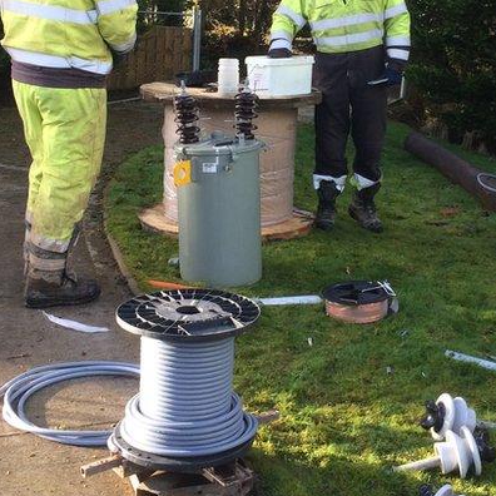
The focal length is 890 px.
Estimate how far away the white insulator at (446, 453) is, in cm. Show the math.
Edge pixels: (394, 468), (480, 454)
Actual span ≈ 32.3 cm
Span in pixels = √((480 − 394)² + (468 − 454)²) = 87 px
Depth = focal length × actual span ÷ span in pixels = 890 × 32.3 ÷ 87 = 330.4 cm
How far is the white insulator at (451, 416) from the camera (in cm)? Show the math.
Edge pixels: (431, 427), (476, 427)
Actual span ≈ 17.4 cm
Span in pixels = 476 − 431 = 45 px
Depth = focal length × actual span ÷ span in pixels = 890 × 17.4 ÷ 45 = 344.1 cm
